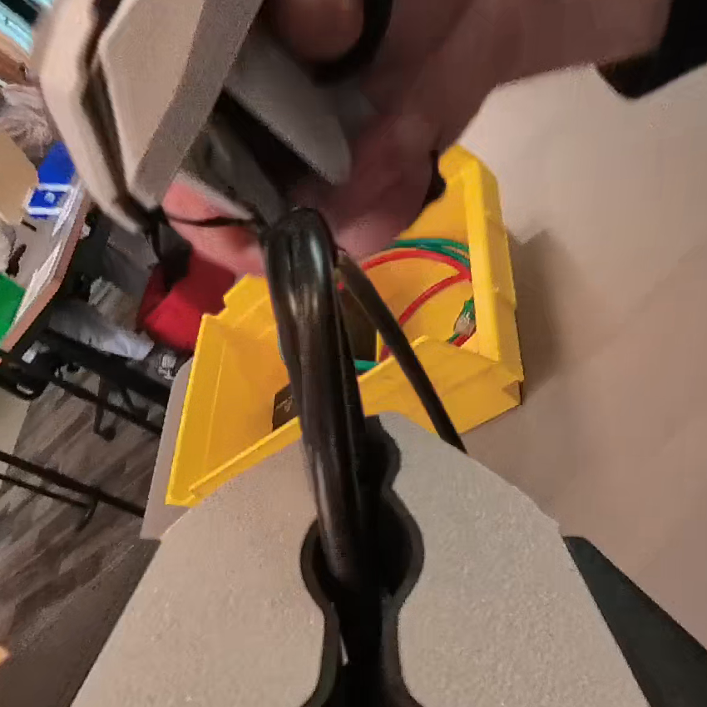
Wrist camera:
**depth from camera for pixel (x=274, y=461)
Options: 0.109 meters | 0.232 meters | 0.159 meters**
0.109 meters

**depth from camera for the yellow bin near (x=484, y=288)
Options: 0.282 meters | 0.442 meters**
0.442 meters

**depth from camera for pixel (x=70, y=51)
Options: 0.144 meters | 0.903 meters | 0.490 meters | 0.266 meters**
0.144 meters

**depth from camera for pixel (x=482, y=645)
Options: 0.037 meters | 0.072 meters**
0.072 meters

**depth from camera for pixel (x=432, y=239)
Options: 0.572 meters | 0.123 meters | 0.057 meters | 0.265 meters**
0.572 meters

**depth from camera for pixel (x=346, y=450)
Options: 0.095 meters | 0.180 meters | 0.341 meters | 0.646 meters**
0.095 meters

